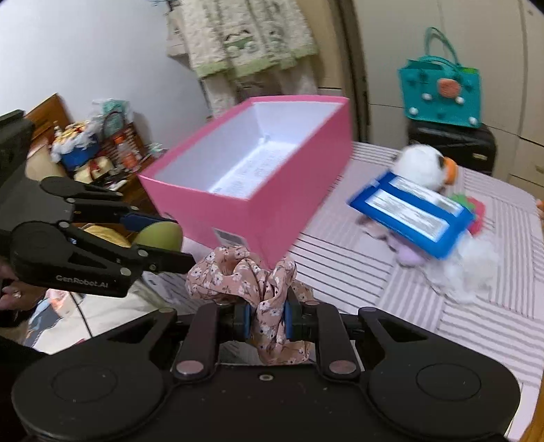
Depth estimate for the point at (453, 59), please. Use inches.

26 inches

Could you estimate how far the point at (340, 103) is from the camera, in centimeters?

39 centimeters

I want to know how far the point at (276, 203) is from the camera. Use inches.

11 inches

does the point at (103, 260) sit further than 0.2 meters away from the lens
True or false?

False

